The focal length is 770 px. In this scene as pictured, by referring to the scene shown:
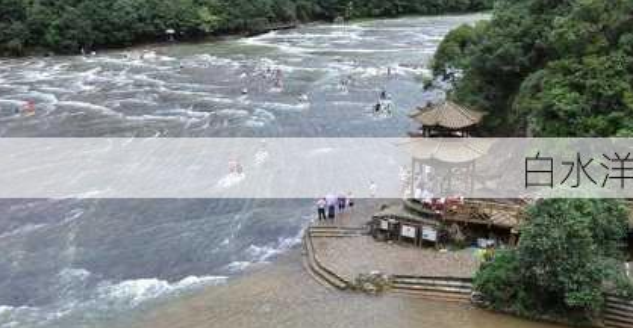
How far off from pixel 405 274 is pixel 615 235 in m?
6.41

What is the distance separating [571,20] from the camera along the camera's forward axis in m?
32.0

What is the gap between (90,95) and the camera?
54633mm

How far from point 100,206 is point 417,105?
2411 cm

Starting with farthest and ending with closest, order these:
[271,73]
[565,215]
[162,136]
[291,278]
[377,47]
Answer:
[377,47] → [271,73] → [162,136] → [291,278] → [565,215]

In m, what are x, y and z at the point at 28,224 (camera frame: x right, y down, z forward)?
(-11.82, 2.48, 31.38)

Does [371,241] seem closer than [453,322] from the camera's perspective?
No

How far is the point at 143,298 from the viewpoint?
2475 centimetres

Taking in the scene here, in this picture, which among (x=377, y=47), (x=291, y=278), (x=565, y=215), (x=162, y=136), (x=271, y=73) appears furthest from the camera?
(x=377, y=47)

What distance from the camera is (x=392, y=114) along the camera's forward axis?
48439mm

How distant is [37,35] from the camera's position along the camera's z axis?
2930 inches

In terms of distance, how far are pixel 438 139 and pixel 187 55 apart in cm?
4830

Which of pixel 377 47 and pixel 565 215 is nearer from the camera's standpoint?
pixel 565 215

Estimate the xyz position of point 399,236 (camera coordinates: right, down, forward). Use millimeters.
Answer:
(2916, 2573, 27471)

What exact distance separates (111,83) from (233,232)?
32.4m

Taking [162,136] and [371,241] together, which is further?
[162,136]

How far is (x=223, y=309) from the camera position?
2373 centimetres

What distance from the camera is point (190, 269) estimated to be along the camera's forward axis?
26949mm

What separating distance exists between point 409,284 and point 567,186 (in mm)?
5905

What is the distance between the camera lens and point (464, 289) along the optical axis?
23978 millimetres

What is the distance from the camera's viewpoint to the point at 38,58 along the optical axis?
240ft

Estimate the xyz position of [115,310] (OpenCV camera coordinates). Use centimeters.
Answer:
(-625, 458, 2395)

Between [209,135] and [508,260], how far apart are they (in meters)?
24.5
